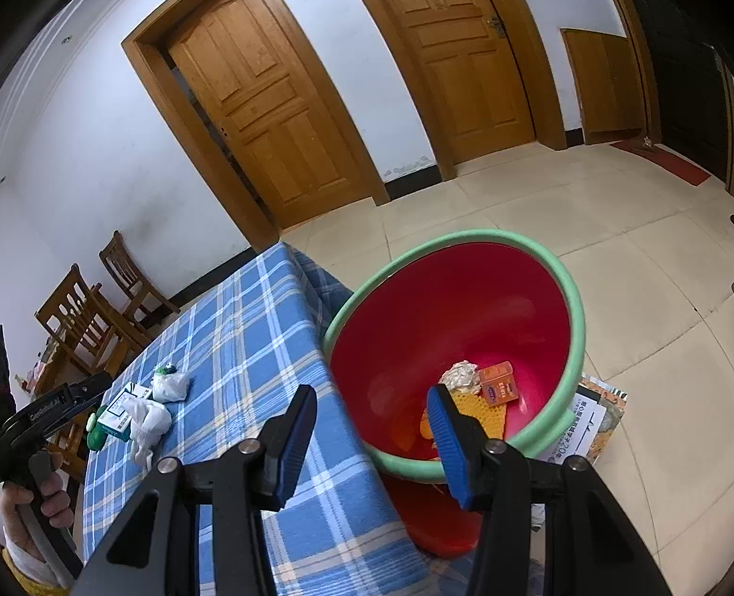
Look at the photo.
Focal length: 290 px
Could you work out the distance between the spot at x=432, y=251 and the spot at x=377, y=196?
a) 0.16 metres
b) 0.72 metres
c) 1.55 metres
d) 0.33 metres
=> c
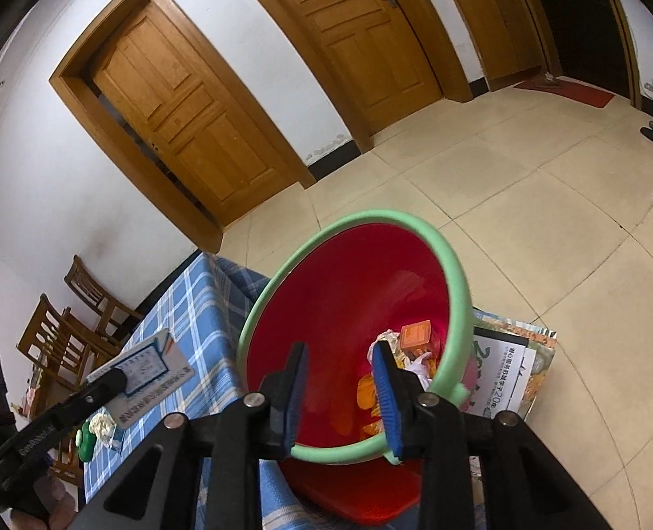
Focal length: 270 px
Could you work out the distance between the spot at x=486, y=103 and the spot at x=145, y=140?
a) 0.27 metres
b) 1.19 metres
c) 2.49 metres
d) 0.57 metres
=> c
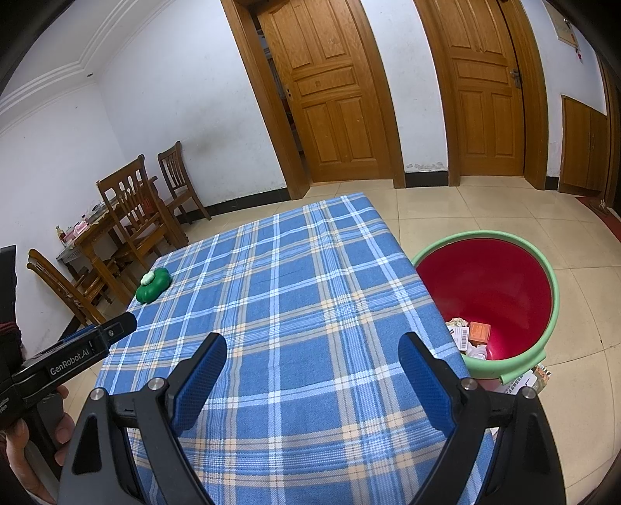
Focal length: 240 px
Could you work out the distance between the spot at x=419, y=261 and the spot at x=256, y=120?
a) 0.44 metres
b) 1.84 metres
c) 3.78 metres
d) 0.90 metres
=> b
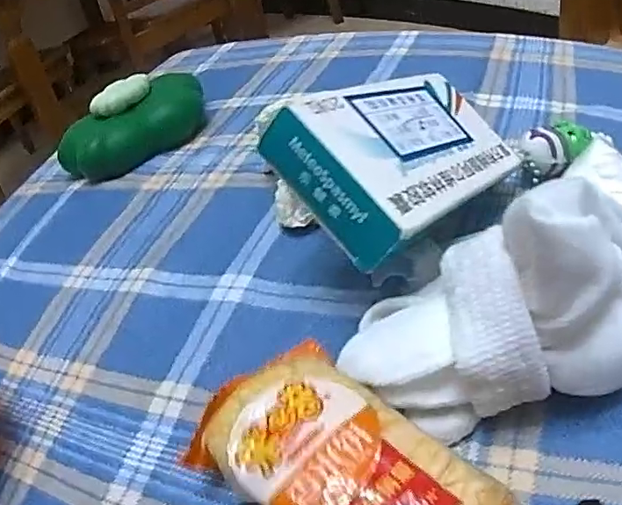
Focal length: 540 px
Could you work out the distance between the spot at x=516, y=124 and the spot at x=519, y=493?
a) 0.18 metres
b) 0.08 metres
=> a
